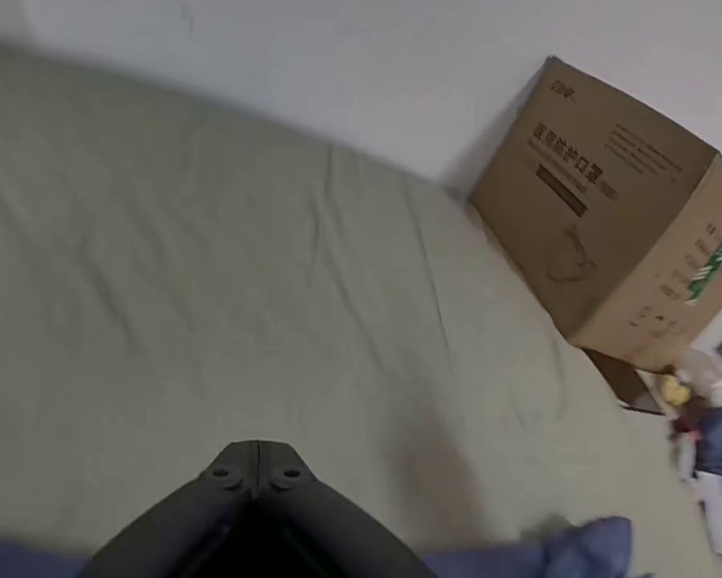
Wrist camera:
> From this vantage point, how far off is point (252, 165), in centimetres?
75.2 cm
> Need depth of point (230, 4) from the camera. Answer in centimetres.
84.6 cm
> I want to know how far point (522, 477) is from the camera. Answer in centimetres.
51.9 cm
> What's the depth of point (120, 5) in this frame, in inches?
30.3 in
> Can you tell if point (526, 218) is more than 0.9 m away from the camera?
Yes
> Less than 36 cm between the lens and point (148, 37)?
No
